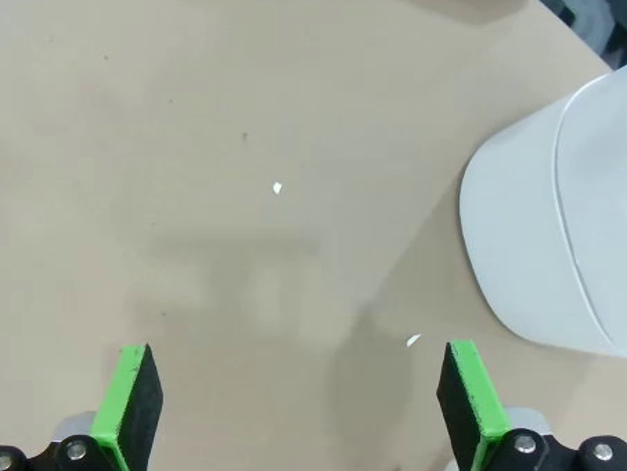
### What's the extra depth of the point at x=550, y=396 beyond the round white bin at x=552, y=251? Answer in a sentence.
Compared with the round white bin at x=552, y=251, the point at x=550, y=396 is farther from the lens by 3.0 inches.

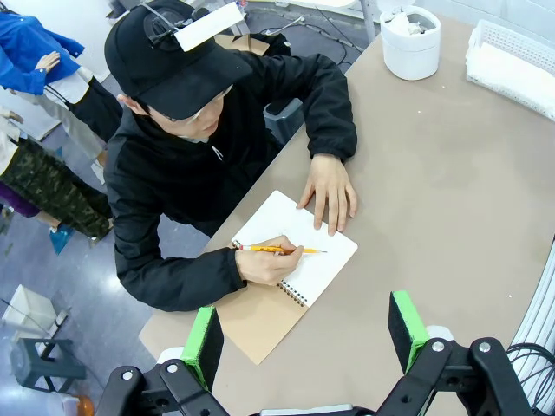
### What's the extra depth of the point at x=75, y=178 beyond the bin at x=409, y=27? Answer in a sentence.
Compared with the bin at x=409, y=27, the point at x=75, y=178 is farther from the lens by 43.2 inches.

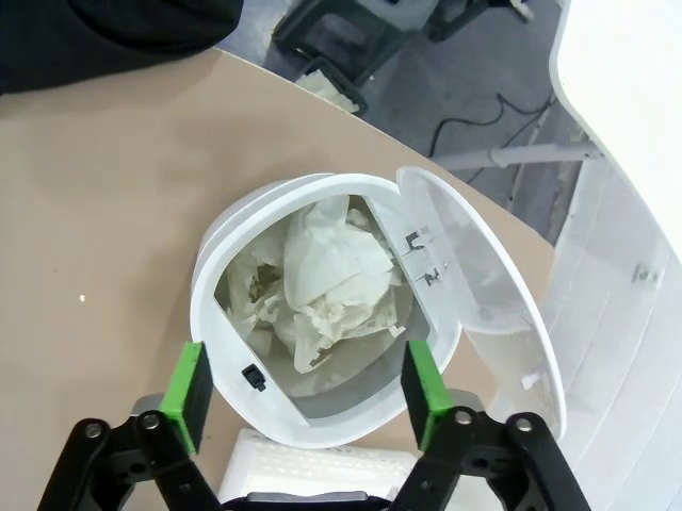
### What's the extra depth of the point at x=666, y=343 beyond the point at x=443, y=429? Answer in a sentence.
Compared with the point at x=443, y=429, the point at x=666, y=343 is farther from the lens by 32.8 inches.

